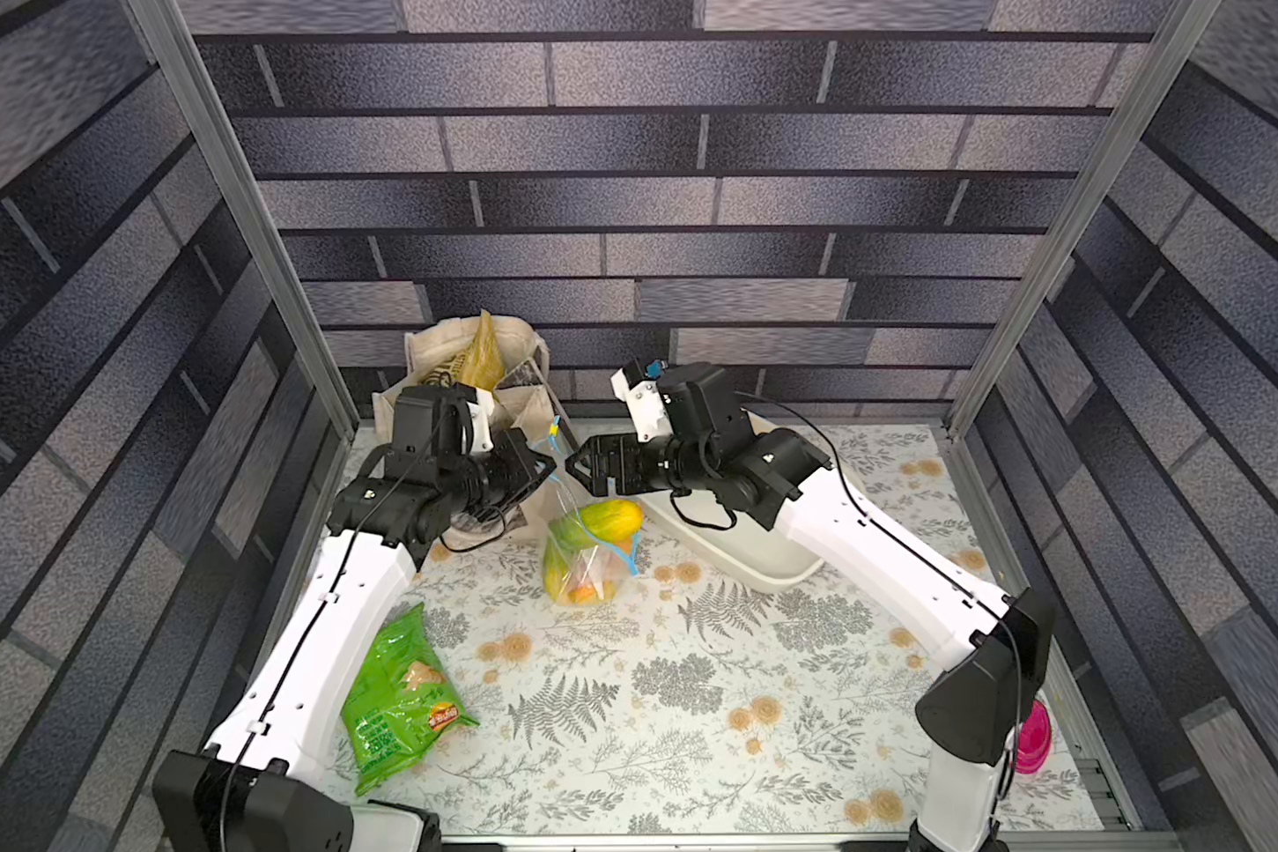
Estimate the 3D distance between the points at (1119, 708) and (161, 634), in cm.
124.5
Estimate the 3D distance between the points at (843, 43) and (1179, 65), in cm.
40.4
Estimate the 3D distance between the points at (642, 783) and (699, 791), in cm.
7.4
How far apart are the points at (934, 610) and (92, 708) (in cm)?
82.9
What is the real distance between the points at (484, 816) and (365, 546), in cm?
47.5
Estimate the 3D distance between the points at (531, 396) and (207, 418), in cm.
43.4
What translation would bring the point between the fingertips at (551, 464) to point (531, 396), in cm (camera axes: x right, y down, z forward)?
-3.8, -9.5, 9.6
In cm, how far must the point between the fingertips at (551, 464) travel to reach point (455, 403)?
20.1
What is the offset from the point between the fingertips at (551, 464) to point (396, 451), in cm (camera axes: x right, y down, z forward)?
-11.7, -0.7, -19.5
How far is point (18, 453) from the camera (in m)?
0.583
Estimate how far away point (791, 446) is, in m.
0.570
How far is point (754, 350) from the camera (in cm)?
115.4
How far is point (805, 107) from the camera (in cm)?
85.2
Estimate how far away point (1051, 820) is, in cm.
79.8
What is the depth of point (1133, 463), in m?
0.845
